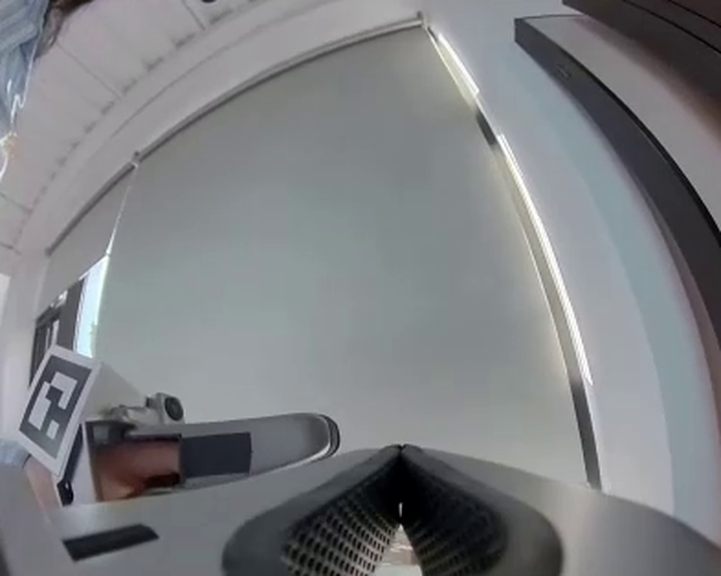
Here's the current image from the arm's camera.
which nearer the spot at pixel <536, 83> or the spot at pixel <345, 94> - The spot at pixel <536, 83>.
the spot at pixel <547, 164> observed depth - 0.450 meters.
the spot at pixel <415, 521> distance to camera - 0.084 meters.
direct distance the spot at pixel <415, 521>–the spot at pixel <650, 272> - 0.414 meters.
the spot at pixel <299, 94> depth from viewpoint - 1.090 meters.
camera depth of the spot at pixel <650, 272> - 0.250 meters.
